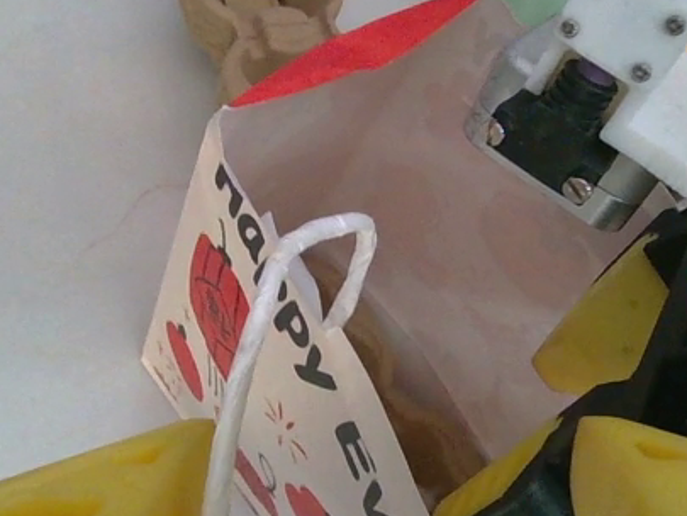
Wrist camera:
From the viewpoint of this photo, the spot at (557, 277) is 11 inches away.
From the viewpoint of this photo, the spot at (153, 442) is 3 inches away.
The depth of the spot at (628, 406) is 5 inches.
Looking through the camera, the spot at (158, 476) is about 3 inches away.
